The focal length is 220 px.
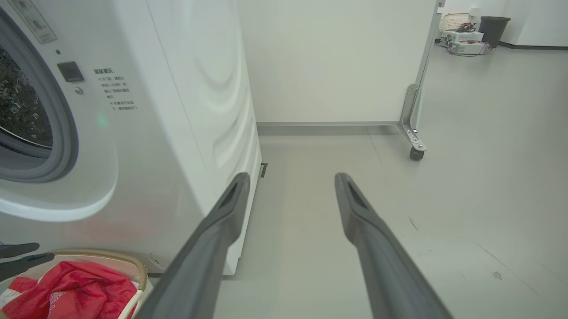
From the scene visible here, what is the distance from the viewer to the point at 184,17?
0.282m

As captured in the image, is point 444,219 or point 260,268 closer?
point 260,268

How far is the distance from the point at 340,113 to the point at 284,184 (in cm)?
38.7

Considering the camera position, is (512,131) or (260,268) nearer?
(260,268)

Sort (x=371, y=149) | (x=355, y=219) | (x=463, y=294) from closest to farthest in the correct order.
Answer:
(x=355, y=219)
(x=463, y=294)
(x=371, y=149)

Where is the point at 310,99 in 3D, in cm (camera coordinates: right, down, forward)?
(10.6, -24.0, 85.5)

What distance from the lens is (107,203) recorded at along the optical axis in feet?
1.087

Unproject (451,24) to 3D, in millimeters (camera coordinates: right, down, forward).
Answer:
(1842, -1502, 2296)

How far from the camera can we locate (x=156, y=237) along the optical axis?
38.7 centimetres

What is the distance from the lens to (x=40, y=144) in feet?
1.029

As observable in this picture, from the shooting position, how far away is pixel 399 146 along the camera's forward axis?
0.894 metres

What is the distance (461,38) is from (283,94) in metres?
2.378

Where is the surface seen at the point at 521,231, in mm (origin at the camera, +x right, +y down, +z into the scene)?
(635, 187, 552)

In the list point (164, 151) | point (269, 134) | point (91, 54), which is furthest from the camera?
point (269, 134)

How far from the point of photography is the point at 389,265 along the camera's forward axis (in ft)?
0.202

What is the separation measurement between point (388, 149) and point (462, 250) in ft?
1.469

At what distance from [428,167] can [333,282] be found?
0.565 meters

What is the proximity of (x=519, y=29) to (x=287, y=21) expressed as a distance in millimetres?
2534

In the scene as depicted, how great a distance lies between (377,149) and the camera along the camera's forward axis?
2.911 ft

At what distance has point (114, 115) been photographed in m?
0.238

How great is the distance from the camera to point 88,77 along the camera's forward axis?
213 millimetres

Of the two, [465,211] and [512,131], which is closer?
[465,211]

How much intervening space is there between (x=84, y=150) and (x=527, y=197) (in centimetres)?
109.6
